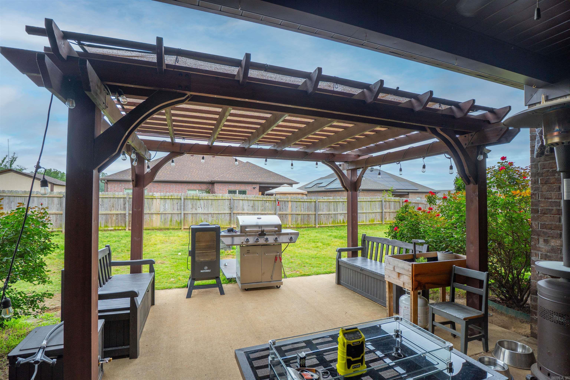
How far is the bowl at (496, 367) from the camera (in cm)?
215.7
